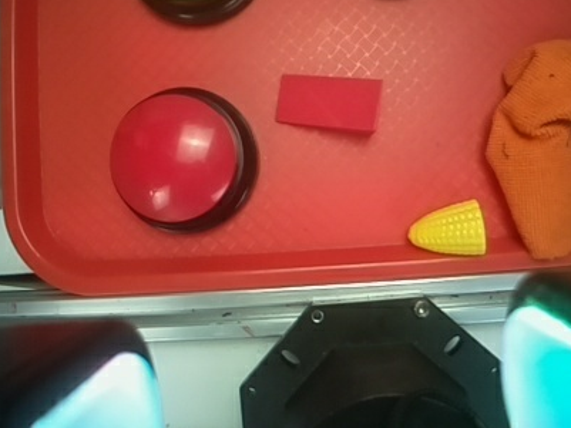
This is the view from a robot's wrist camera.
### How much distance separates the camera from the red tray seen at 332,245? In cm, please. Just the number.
29

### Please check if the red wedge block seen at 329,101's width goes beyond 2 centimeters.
Yes.

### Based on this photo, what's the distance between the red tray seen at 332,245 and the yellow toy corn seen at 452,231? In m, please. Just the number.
0.07

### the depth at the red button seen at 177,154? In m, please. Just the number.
0.26

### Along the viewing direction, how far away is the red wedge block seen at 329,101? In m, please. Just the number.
0.29

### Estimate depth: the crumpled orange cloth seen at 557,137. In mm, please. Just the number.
269

